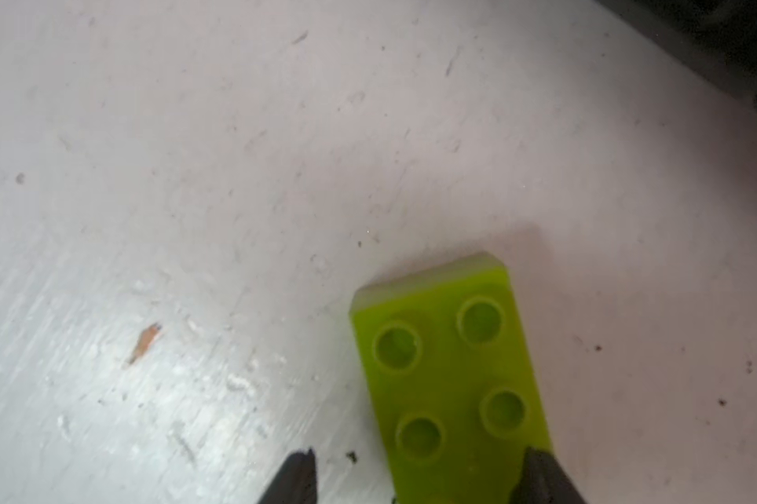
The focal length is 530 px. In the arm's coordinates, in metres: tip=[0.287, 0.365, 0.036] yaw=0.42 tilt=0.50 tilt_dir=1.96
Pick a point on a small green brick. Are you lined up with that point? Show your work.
Small green brick: at (438, 330)
Where the gripper would land: (405, 471)
Offset right in the picture: about 0.007 m
Offset up in the picture: about 0.024 m
Picture right, in the arm's axes = (cos(yaw), sin(yaw)) = (cos(0.42), sin(0.42)) = (0.913, 0.408)
Picture up, in the arm's axes = (-sin(yaw), cos(yaw)) = (-0.408, 0.913)
Move = offset right * picture right + offset up * picture up = 0.007 * (0.913, 0.408) + 0.024 * (-0.408, 0.913) = (-0.003, 0.025) m
Goal = tip + move = (0.287, 0.365) + (-0.003, 0.025) = (0.284, 0.390) m
Length of the move = sqrt((-0.003)^2 + 0.025^2) = 0.025 m
Lined up (within 0.02 m)? 0.025 >= 0.02, so no
